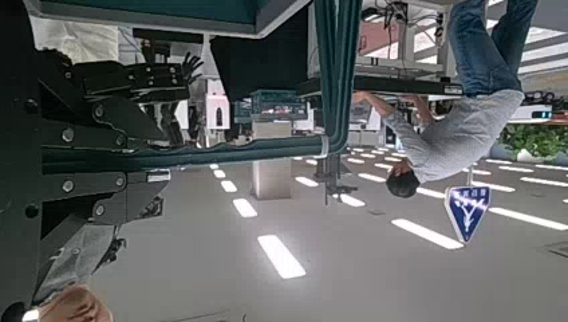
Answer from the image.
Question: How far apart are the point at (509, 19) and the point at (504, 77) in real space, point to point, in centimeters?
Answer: Close to 47.8 cm.

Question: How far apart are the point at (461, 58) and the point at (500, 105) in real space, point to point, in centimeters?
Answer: Close to 33.2 cm.

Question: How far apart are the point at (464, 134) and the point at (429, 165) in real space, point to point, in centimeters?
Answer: Close to 24.8 cm.

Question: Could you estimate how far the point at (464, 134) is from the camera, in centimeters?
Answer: Roughly 161.3 cm.

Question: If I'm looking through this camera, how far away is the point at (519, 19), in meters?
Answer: Depth: 1.722 m.

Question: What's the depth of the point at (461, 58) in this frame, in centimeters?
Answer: Close to 161.9 cm.

